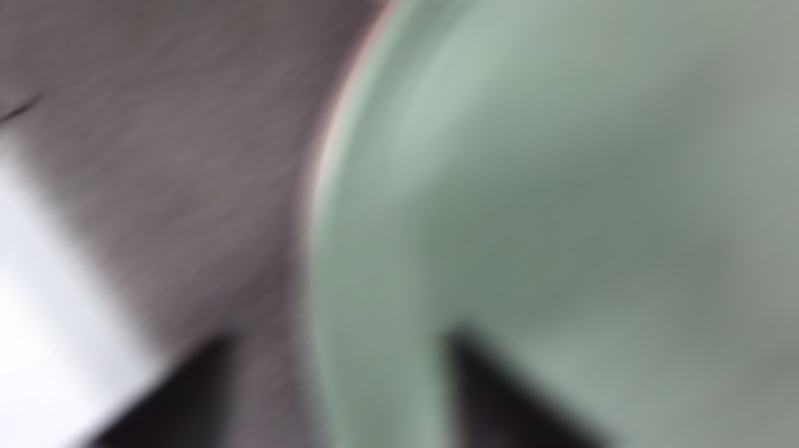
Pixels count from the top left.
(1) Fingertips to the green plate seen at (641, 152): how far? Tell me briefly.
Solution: The green plate seen at (641, 152) lies roughly 0.110 meters from the fingertips.
